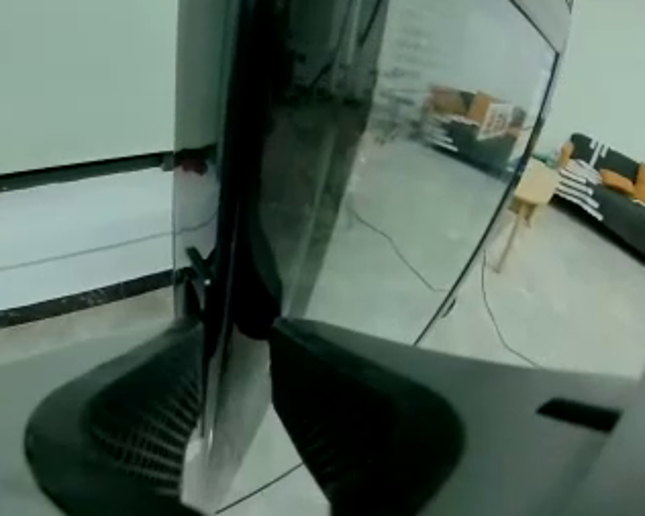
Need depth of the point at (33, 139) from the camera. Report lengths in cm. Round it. Estimated at 61 cm.
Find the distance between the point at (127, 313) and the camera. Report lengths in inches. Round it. The depth is 40 in.
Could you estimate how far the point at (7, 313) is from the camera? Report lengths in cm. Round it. Approximately 74 cm.
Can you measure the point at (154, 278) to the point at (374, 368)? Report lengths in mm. Around 1199 mm.
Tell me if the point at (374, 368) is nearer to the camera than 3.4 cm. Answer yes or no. No
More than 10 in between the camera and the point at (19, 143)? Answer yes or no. Yes
